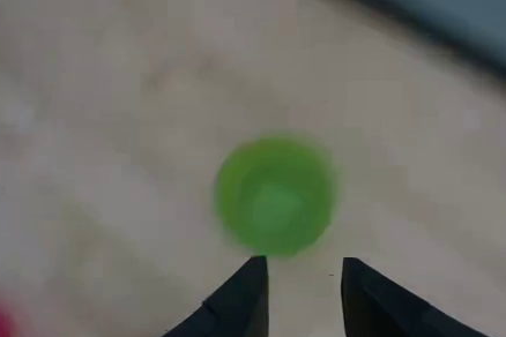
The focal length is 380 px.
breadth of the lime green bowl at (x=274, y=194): 131 millimetres.
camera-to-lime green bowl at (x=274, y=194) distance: 410 millimetres.
